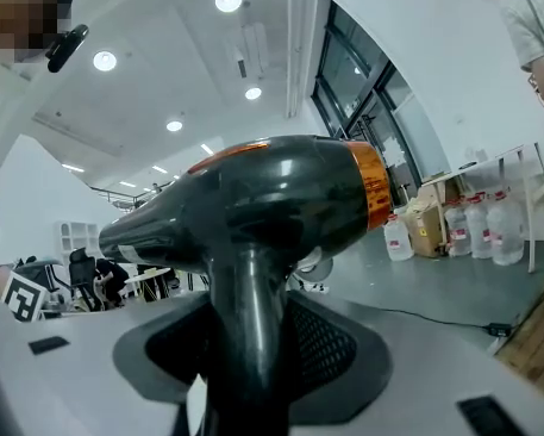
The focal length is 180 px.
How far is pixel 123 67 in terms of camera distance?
9.045 feet

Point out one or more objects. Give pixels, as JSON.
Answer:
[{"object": "hair dryer", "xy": [254, 201]}]

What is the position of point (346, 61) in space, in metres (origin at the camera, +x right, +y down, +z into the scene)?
(1.849, -3.560, 3.105)

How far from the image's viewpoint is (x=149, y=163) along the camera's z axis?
7373 mm

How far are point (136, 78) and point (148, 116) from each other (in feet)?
5.682

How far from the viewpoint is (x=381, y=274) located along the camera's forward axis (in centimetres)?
176.6

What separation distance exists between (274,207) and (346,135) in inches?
210.67

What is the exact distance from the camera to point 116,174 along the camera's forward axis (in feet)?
23.086

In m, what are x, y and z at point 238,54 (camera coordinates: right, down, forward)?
(-0.774, -4.209, 3.439)

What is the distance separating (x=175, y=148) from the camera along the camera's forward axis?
7.196 metres

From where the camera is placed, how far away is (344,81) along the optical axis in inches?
143.53

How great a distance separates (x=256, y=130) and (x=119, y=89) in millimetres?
5272

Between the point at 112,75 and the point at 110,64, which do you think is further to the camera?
the point at 112,75

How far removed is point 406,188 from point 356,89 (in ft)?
9.312

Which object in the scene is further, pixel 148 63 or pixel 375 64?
pixel 148 63

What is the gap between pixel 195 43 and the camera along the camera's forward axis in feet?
10.177

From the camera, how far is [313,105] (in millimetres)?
5608

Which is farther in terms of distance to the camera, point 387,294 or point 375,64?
point 375,64
